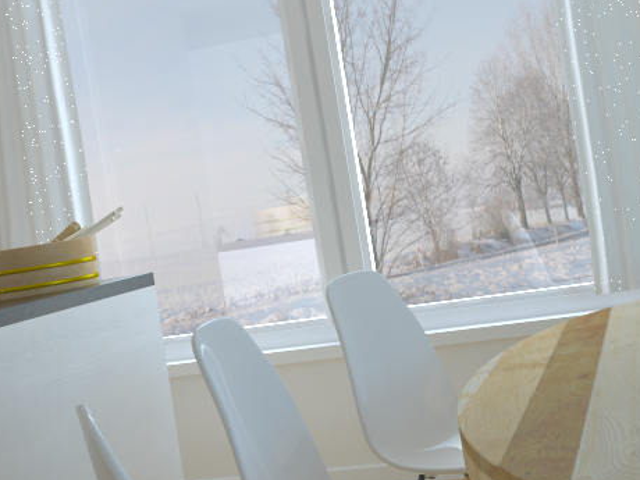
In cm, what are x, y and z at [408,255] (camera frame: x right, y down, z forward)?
(34, 6, 473)

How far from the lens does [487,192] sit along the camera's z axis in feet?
15.2

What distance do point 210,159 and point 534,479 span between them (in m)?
3.54

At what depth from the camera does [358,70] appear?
473 centimetres

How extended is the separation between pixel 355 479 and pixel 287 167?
3.97 ft

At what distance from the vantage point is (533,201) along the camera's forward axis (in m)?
4.59

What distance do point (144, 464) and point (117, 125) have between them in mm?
1842

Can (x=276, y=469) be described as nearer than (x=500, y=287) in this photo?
Yes

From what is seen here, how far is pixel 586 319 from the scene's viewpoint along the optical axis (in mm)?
2865

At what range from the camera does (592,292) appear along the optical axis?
4532 mm

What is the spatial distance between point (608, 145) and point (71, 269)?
1.98 metres

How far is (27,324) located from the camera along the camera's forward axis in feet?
9.87

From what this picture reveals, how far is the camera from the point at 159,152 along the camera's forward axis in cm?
496

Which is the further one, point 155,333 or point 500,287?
point 500,287

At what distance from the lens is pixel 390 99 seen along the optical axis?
15.4ft

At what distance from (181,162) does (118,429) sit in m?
1.72

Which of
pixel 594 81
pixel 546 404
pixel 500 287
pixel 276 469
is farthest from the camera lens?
pixel 500 287

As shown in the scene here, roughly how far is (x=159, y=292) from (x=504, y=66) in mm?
1646

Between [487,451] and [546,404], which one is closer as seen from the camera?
[487,451]

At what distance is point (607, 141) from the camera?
14.3 feet

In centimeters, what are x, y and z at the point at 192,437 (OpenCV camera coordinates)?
(-50, 77, 491)

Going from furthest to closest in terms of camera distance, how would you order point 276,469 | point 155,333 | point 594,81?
point 594,81, point 155,333, point 276,469

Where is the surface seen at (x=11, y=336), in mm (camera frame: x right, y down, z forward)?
(-732, 227, 2933)
